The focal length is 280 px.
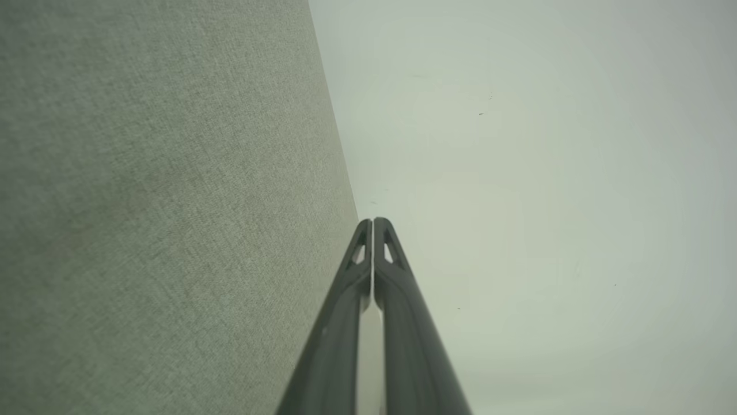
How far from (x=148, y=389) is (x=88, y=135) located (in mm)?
126

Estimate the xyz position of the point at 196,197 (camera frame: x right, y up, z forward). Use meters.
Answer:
(-0.106, 0.013, 0.170)

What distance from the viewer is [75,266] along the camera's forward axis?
0.109 metres

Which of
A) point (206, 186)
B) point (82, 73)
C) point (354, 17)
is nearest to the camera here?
point (82, 73)

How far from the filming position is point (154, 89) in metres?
0.147

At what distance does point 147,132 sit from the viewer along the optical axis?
14.2 cm

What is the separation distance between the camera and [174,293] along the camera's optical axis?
151 millimetres

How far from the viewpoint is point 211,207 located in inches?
7.13

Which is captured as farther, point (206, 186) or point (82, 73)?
point (206, 186)

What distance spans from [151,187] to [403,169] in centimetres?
47.0

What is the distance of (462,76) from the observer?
505mm

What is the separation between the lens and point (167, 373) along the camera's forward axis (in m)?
0.145

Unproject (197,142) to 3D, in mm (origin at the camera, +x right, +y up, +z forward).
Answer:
(-109, 49, 175)

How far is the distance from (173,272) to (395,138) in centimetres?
48.2

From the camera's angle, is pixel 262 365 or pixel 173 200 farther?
pixel 262 365

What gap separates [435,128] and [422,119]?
0.030 metres

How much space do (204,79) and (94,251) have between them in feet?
0.415

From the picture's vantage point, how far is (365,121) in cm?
56.0

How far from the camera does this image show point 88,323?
0.368ft

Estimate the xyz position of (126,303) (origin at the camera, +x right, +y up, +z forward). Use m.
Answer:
(-0.114, -0.040, 0.127)

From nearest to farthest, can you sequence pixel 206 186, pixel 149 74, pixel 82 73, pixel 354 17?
1. pixel 82 73
2. pixel 149 74
3. pixel 206 186
4. pixel 354 17

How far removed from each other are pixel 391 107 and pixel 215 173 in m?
0.429

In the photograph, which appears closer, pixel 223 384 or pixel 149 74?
pixel 149 74
